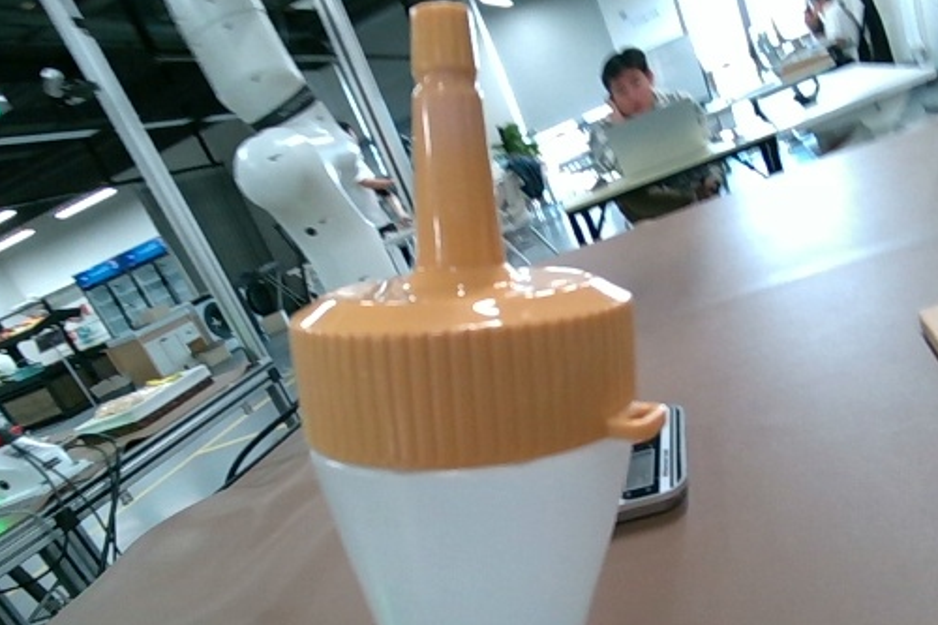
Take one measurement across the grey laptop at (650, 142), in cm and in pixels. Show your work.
Actual size ≈ 32.8 cm
Endpoints: (616, 156), (705, 121)
Apparent size = √((705 - 616)² + (156 - 121)²) = 96 px
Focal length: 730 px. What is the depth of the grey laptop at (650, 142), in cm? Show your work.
Distance = focal length × actual size / apparent size = 730 × 32.8 / 96 = 249.4 cm
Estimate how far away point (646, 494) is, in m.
0.49
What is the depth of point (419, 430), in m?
0.09
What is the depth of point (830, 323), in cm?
69.6
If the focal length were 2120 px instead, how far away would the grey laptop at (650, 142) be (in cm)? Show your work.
Distance = focal length × actual size / apparent size = 2120 × 32.8 / 96 = 724.3 cm
